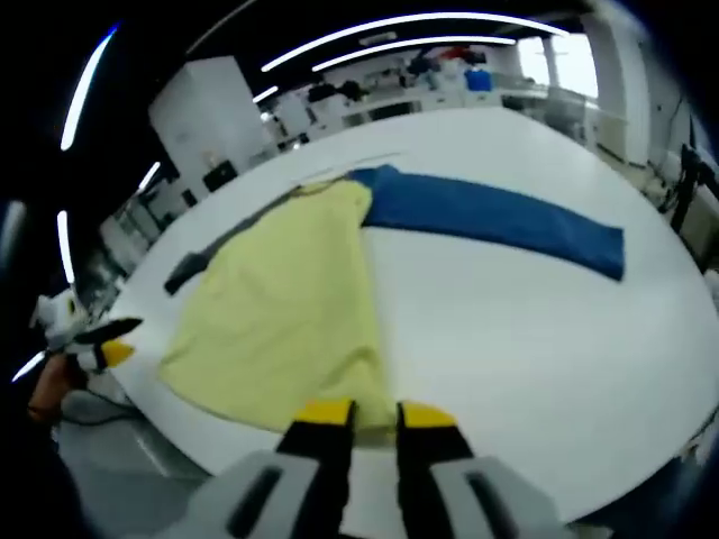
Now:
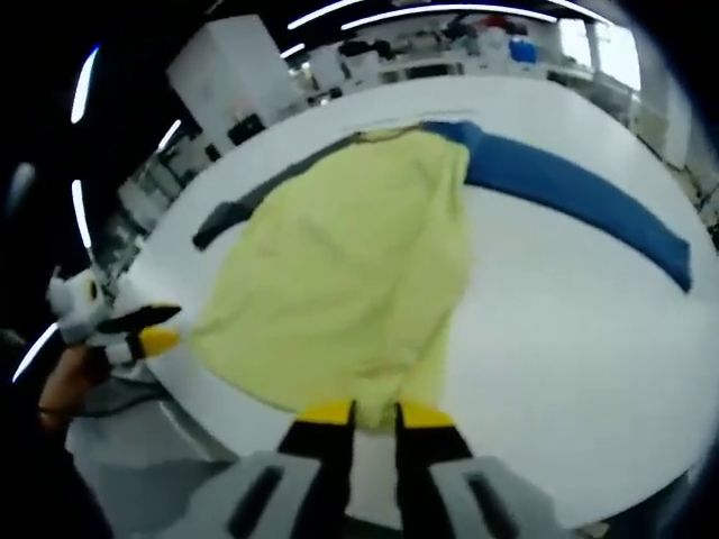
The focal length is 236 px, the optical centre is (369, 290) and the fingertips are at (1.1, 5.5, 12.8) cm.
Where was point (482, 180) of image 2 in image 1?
[380, 220]
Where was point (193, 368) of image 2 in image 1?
[164, 393]
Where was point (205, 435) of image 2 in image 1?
[176, 454]
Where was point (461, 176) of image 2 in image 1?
[358, 221]
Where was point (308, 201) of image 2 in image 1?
[248, 254]
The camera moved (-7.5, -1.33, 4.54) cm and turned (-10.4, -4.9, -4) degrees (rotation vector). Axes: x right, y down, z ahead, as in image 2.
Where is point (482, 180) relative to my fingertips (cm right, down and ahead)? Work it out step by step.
Match in image 1: (380, 220)
Lens distortion: too large to triangulate
Estimated depth ~ 20.2 cm
Right of the camera ~ 11.6 cm
Down from the camera ~ -11.3 cm
From the fingertips = (right, down, depth) - fingertips = (11.6, -11.3, 20.2) - (1.1, 5.5, 12.8) = (10.5, -16.8, 7.4) cm
Between the fingers? no
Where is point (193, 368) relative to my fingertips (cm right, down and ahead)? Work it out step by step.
Match in image 1: (164, 393)
Lens distortion: too large to triangulate
Estimated depth ~ 20.4 cm
Right of the camera ~ -20.2 cm
Down from the camera ~ 9.0 cm
From the fingertips = (right, down, depth) - fingertips = (-20.2, 9.0, 20.4) - (1.1, 5.5, 12.8) = (-21.3, 3.5, 7.6) cm
Between the fingers? no
